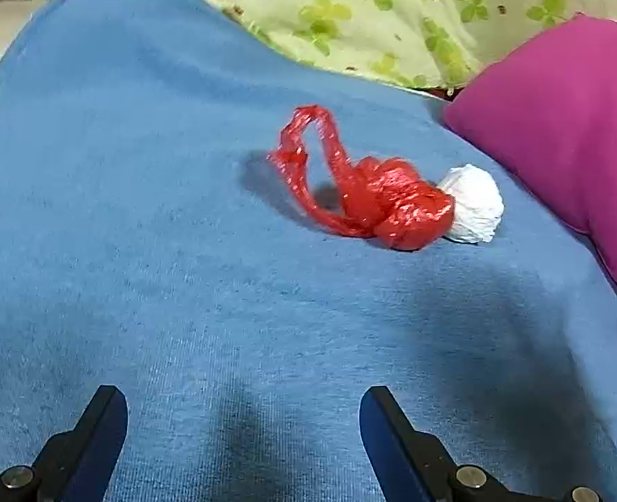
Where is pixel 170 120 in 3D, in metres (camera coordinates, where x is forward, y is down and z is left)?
(0.358, -0.120, 0.121)

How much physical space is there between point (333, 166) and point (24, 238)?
19.7 cm

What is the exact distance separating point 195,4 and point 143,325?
1.563 ft

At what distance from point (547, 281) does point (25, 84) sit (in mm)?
538

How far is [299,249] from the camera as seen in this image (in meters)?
0.261

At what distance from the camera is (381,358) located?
212 millimetres

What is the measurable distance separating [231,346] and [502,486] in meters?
0.146

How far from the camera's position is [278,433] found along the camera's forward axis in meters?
0.167

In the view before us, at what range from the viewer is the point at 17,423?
0.439 ft

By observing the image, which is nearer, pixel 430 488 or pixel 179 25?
pixel 430 488

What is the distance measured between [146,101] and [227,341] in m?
0.293

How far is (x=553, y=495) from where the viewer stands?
0.167m

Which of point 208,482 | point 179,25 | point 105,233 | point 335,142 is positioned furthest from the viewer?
point 179,25

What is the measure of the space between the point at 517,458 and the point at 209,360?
166 mm

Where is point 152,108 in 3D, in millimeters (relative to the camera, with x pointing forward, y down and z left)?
(372, -140, 145)

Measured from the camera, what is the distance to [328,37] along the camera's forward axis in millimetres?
705

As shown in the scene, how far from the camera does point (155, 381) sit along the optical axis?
17.0 centimetres

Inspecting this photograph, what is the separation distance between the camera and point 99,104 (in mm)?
359

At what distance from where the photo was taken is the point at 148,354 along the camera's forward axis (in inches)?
7.07

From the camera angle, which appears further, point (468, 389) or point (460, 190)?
point (460, 190)

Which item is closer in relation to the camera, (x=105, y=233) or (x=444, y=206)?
(x=105, y=233)

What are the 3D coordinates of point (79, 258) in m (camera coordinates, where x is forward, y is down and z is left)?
(0.211, 0.003, 0.126)

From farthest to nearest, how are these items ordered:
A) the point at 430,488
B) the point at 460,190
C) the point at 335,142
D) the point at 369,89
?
the point at 369,89, the point at 460,190, the point at 335,142, the point at 430,488
